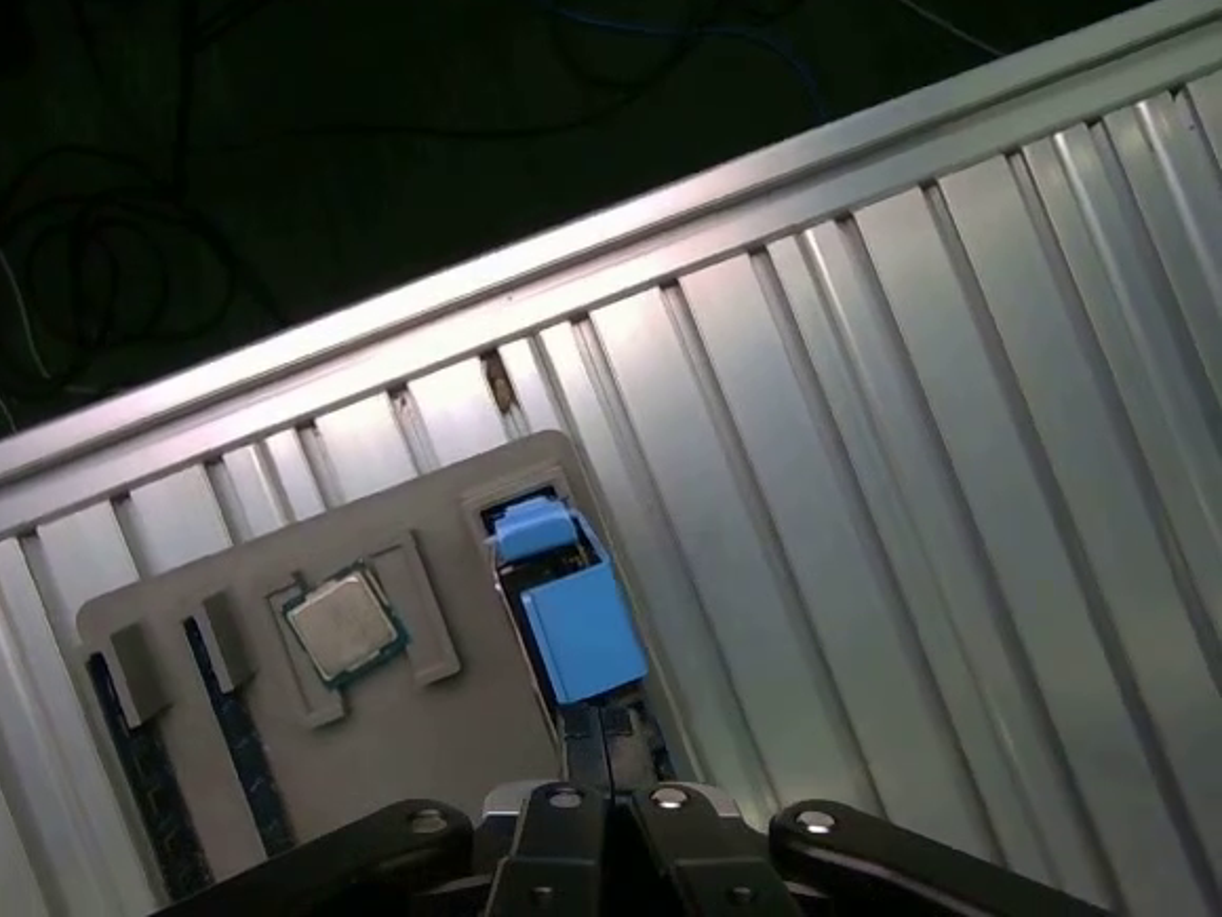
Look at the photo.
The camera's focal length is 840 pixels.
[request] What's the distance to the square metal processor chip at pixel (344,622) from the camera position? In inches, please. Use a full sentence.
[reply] The square metal processor chip at pixel (344,622) is at a depth of 12.4 inches.
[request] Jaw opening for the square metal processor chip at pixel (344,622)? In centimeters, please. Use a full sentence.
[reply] A gripper closing on the square metal processor chip at pixel (344,622) needs an opening of about 3.5 centimeters.
